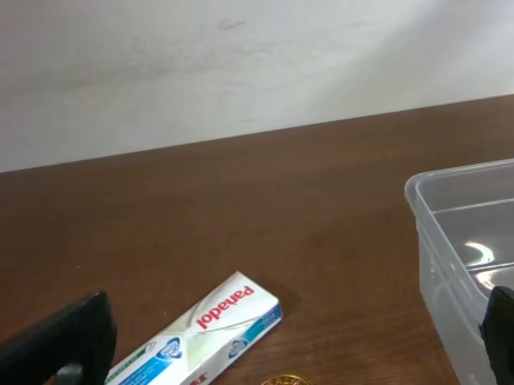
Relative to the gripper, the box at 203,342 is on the left.
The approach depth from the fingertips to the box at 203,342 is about 10.9 centimetres.
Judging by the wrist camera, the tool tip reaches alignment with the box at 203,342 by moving down.
